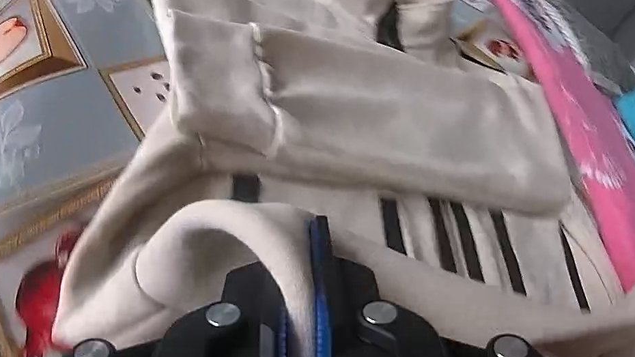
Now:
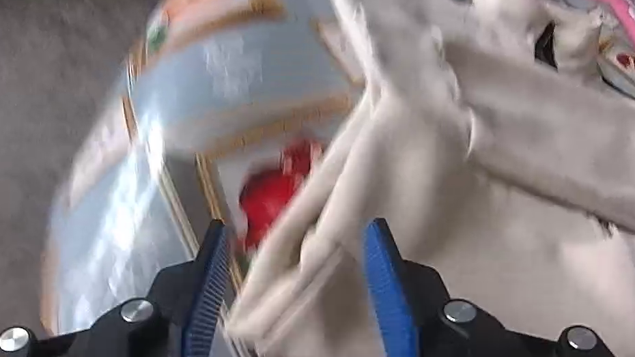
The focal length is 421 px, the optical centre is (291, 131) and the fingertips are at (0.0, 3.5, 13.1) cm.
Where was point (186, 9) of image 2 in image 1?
out of view
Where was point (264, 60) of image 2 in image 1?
[44, 130]
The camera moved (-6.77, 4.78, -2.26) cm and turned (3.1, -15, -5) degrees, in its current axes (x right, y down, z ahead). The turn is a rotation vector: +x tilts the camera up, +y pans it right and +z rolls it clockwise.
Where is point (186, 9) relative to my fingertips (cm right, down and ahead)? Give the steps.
In image 1: out of view, so can't triangulate
Estimated depth ~ 31.8 cm
Right of the camera ~ -8.4 cm
Down from the camera ~ -9.8 cm
From the fingertips = (right, down, depth) - fingertips = (-8.4, -9.8, 31.8) - (0.0, 3.5, 13.1) = (-8.4, -13.3, 18.7) cm
If I closed now, would that point be between the fingertips? no
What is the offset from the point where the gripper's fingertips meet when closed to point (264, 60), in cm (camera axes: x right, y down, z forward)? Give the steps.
In image 1: (44, 130)
Lens distortion: too large to triangulate
Estimated depth ~ 27.2 cm
Right of the camera = (x - centre x) * depth / focal length = (264 - 291) * 27.2 / 421 = -1.7 cm
Down from the camera = (y - centre y) * depth / focal length = (60 - 131) * 27.2 / 421 = -4.6 cm
From the fingertips = (right, down, depth) - fingertips = (-1.7, -4.6, 27.2) - (0.0, 3.5, 13.1) = (-1.7, -8.1, 14.1) cm
If I closed now, would that point be between the fingertips? no
